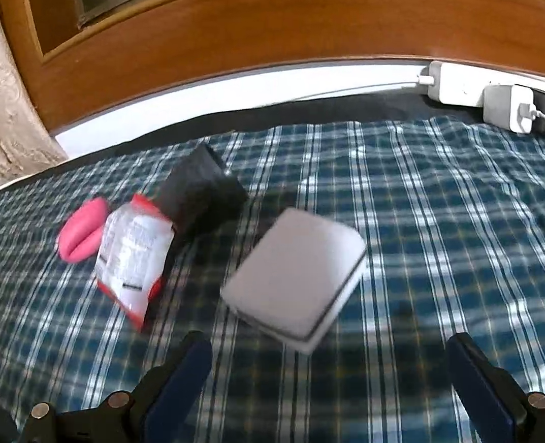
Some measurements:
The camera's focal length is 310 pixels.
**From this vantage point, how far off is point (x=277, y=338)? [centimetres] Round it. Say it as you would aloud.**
fifteen centimetres

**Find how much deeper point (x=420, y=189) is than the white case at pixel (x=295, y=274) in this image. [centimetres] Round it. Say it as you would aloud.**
seven centimetres

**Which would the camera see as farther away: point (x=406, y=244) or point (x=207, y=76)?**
point (x=207, y=76)

